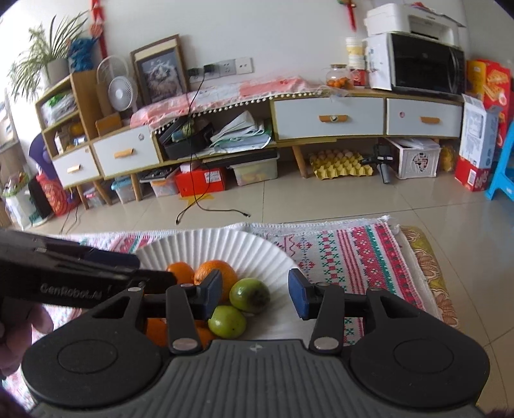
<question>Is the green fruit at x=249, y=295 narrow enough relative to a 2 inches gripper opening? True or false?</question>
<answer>True.</answer>
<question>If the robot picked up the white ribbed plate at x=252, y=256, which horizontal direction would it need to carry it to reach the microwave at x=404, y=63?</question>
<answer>Right.</answer>
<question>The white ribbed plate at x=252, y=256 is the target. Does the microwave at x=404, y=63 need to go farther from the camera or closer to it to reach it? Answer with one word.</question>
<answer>Closer.</answer>
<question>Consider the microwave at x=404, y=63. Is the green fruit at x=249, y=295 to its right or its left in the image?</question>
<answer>Left.</answer>
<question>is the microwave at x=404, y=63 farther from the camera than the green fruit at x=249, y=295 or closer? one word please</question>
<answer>Farther.</answer>
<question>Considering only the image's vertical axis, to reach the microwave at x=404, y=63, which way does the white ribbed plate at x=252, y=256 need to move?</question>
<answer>Up.</answer>
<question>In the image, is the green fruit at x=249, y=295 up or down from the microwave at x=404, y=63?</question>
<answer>Down.</answer>
